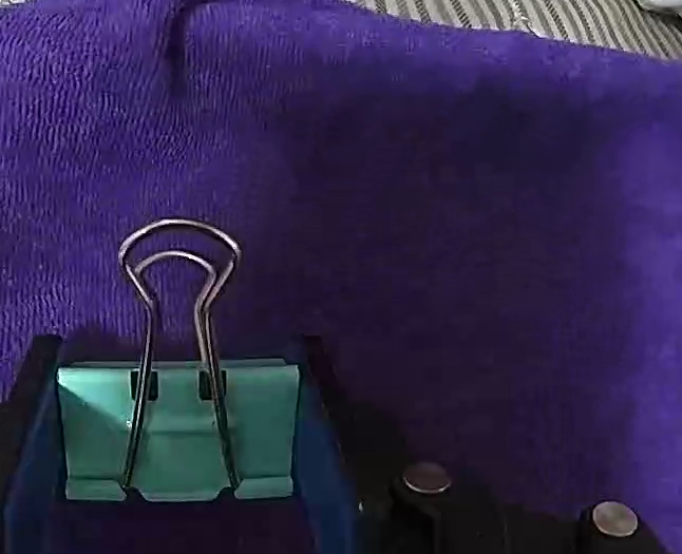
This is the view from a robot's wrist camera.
- How far does the camera sit from the purple towel at (397,144)?
A. 0.16 metres
B. 0.09 metres
C. 0.28 metres
D. 0.05 metres
- A
- What's the depth to the point at (110,128)?
A. 0.04 metres
B. 0.12 metres
C. 0.07 metres
- B
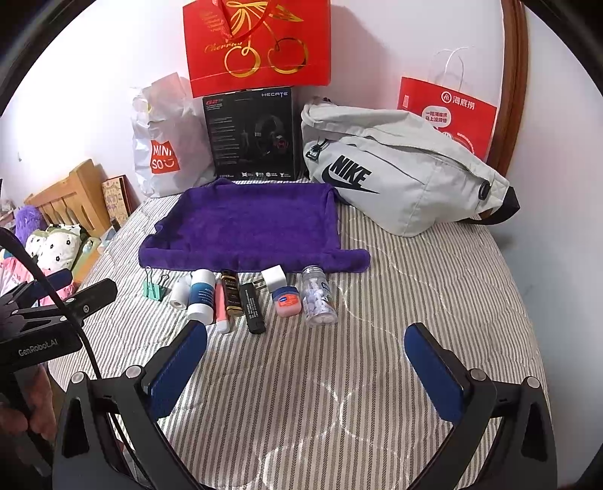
- How far does the camera sit from the point at (242,347)?
A. 0.49 metres
B. 0.26 metres
C. 0.14 metres
- B
- What's the depth to the blue-white bottle at (200,296)?
A. 0.18 metres
B. 0.28 metres
- B
